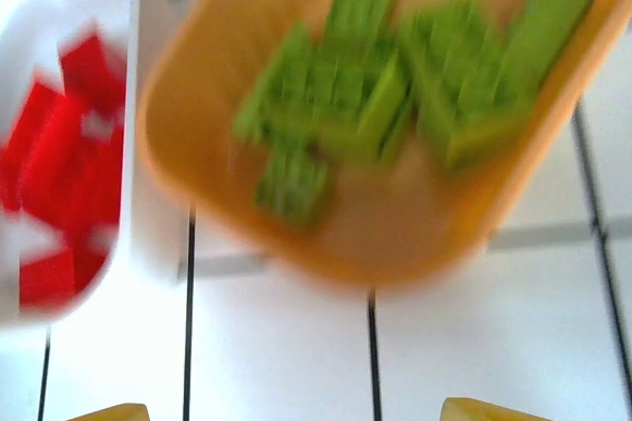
The picture puts the green lego near x=295, y=187 at a depth of 8.2 inches.
The orange rounded plastic tub near x=396, y=227 lies at roughly 8.2 inches from the camera.
The width across the green lego near x=295, y=187 works out to 1.3 inches.
